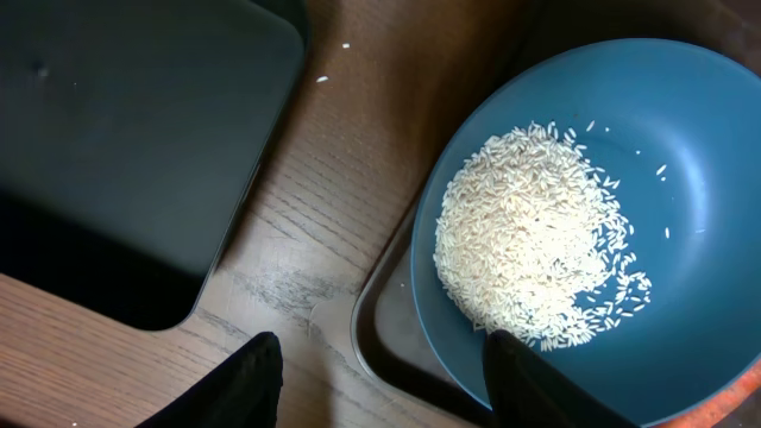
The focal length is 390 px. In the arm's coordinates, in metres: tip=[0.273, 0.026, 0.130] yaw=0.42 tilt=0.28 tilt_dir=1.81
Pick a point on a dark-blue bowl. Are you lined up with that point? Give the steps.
Dark-blue bowl: at (659, 89)
Going straight down, the gripper lands at: (370, 227)
Gap right in the picture ≈ 0.147 m
Gap up in the picture ≈ 0.079 m
Picture right, in the arm's axes = (cos(yaw), sin(yaw)) = (cos(0.42), sin(0.42)) = (0.913, 0.408)
Picture up, in the arm's axes = (-sin(yaw), cos(yaw)) = (-0.408, 0.913)
Move = gap right × picture right + gap up × picture up = 0.147 × (0.913, 0.408) + 0.079 × (-0.408, 0.913) = (0.102, 0.132) m
New position = tip + move = (0.273, 0.026) + (0.102, 0.132) = (0.375, 0.158) m
Distance to move = √(0.102² + 0.132²) = 0.167 m
Lined up (within 0.02 m)? 0.167 ≥ 0.02, so no
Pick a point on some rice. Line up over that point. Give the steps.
Rice: at (524, 253)
Going straight down, the gripper lands at: (370, 227)
Gap right in the picture ≈ 0.091 m
Gap up in the picture ≈ -0.013 m
Picture right, in the arm's axes = (cos(yaw), sin(yaw)) = (cos(0.42), sin(0.42)) = (0.913, 0.408)
Picture up, in the arm's axes = (-sin(yaw), cos(yaw)) = (-0.408, 0.913)
Move = gap right × picture right + gap up × picture up = 0.091 × (0.913, 0.408) + (-0.013) × (-0.408, 0.913) = (0.088, 0.025) m
New position = tip + move = (0.273, 0.026) + (0.088, 0.025) = (0.361, 0.051) m
Distance to move = √(0.088² + 0.025²) = 0.091 m
Lined up before moving (within 0.02 m)? 0.091 ≥ 0.02, so no
